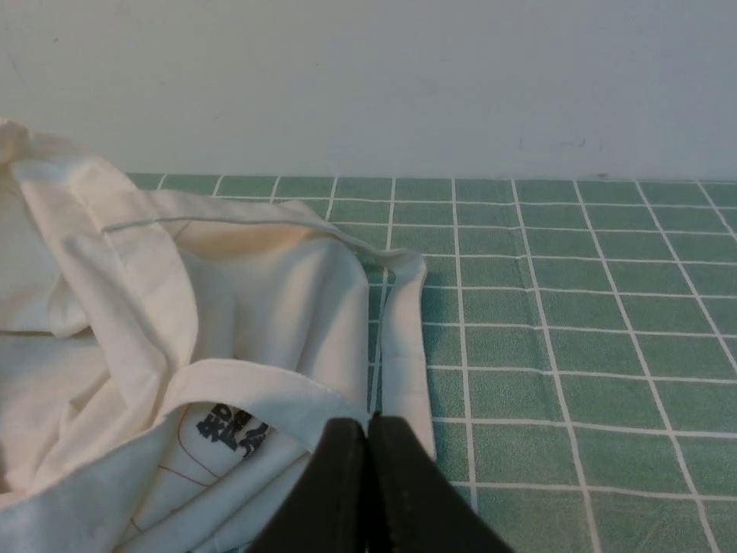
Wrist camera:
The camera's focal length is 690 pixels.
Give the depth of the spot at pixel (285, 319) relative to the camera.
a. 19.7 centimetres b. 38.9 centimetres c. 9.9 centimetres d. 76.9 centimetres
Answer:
b
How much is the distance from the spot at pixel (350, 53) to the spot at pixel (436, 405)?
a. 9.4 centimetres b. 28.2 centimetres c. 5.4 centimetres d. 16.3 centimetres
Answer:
b
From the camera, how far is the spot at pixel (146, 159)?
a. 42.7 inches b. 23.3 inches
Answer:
b
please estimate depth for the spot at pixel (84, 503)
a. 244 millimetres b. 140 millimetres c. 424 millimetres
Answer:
a
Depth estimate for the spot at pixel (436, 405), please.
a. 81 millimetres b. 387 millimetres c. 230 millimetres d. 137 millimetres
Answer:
b
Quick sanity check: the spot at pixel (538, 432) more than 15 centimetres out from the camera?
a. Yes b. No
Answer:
a
